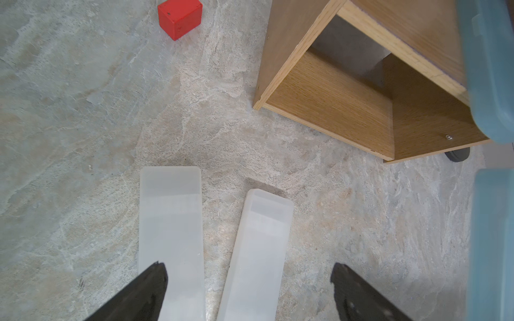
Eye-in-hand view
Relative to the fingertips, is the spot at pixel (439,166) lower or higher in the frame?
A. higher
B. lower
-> A
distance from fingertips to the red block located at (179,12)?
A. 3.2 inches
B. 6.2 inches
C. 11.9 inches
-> C
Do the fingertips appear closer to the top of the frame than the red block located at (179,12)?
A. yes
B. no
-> B
